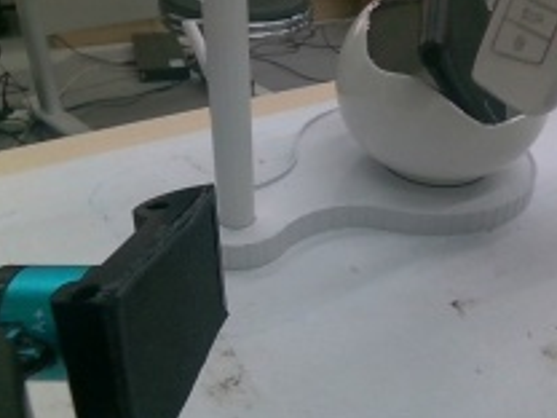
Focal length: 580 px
how far the upright white post at (223,54) from the spot at pixel (389,60)
In centimeters, please. A rough figure will do. Tell me briefly. I'd say 10 cm.
Which is farther out, the spot at pixel (164,60) or the spot at pixel (413,95)? Tell me briefly. The spot at pixel (164,60), by depth.
Distance of the white bowl at (419,135) from the lens? In centimeters, please. A rough figure will do. Tell me briefly. Its depth is about 32 cm.
Need depth of the upright white post at (223,54) from the camera. In centimeters, please. A rough figure will do. Tell me briefly. Its depth is about 27 cm.
Which is the far one, the spot at pixel (4,9) or the black fob at (453,20)? Tell me briefly. It's the spot at pixel (4,9).
Can you tell how far the spot at pixel (234,413) is from the camera? In centimeters, please. A rough figure will do. Tell me briefly. 24 cm or so.
